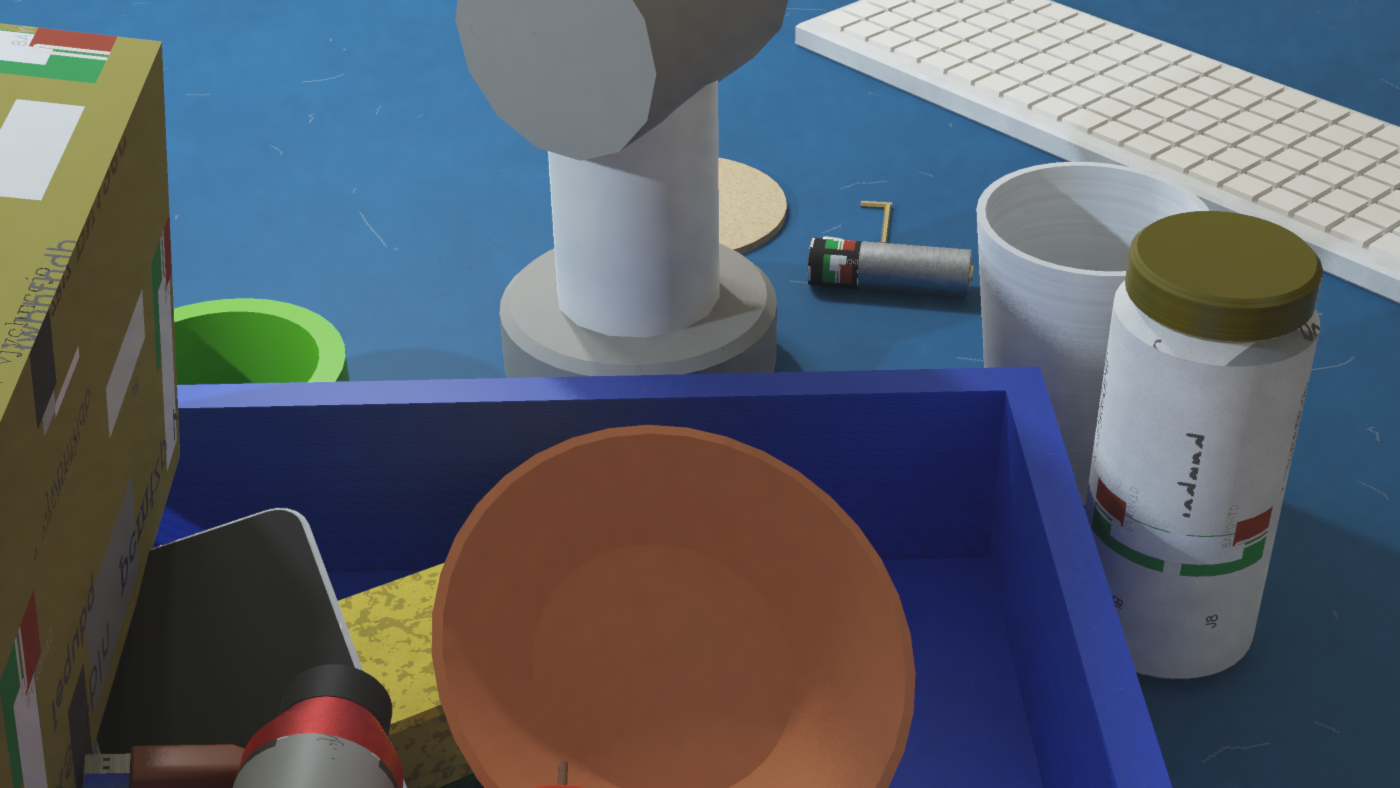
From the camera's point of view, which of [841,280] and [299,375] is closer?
[299,375]

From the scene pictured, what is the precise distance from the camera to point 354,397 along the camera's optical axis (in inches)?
23.72

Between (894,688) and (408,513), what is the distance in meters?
0.193

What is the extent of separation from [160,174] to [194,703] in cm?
15.1

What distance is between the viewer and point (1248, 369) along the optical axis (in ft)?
1.699

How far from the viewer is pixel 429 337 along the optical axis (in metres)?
0.771

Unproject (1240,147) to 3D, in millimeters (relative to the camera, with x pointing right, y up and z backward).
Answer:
(260, 119, -871)

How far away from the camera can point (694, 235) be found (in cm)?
69.1

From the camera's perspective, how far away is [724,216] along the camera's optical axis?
2.778 ft

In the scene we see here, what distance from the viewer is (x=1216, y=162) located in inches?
33.91

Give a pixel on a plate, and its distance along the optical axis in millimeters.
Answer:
[670,624], 533 millimeters

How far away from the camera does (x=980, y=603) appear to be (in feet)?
2.041

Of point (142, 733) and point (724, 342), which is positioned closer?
point (142, 733)

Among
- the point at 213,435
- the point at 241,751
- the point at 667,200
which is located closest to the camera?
the point at 241,751

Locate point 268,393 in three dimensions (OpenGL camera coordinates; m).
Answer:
(-0.144, 0.000, -0.605)

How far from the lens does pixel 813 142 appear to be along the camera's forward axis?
0.917 metres

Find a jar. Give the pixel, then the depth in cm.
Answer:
(1200, 431), 53.1 cm

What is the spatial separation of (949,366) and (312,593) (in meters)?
0.310

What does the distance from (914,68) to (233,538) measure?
0.523 m
